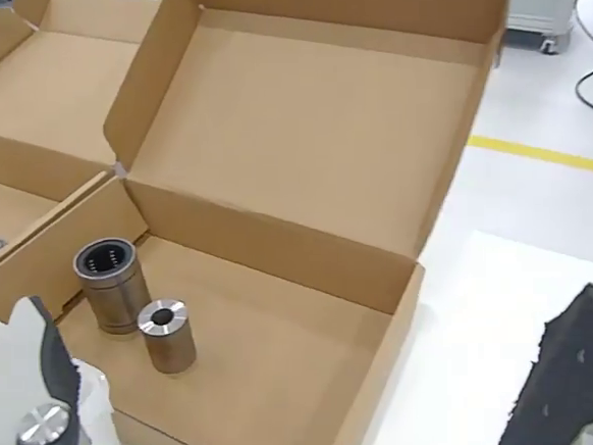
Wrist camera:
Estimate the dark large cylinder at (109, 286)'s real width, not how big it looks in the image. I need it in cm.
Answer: Around 4.7 cm
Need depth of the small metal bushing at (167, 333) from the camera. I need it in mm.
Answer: Around 373 mm
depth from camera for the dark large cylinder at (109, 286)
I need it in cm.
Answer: Around 39.2 cm
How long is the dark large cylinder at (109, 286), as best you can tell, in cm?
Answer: Around 8.3 cm
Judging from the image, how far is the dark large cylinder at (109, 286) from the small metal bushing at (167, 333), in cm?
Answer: Around 6.6 cm
